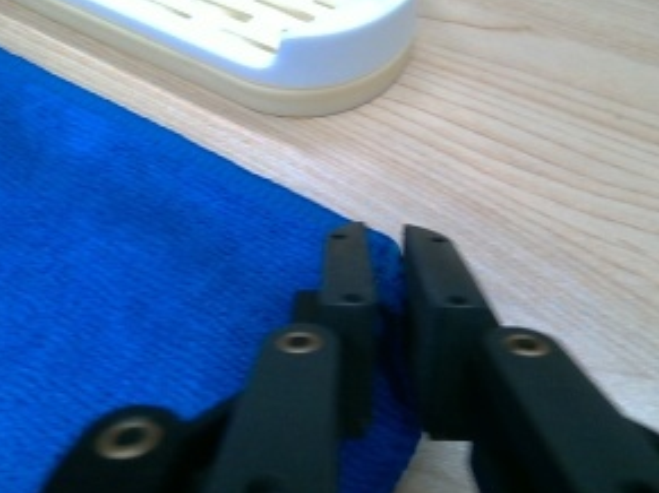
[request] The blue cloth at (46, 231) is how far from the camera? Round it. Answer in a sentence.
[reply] The camera is 10 cm from the blue cloth at (46, 231).
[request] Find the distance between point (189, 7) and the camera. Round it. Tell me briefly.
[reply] Somewhere near 14 cm.
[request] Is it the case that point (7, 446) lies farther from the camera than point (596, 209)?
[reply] no
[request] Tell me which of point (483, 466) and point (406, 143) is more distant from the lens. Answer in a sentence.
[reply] It would be point (406, 143).
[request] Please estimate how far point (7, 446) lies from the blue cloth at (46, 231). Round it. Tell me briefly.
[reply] Somewhere around 4 cm.
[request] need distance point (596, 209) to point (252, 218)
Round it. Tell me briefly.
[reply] Around 9 cm, point to point.
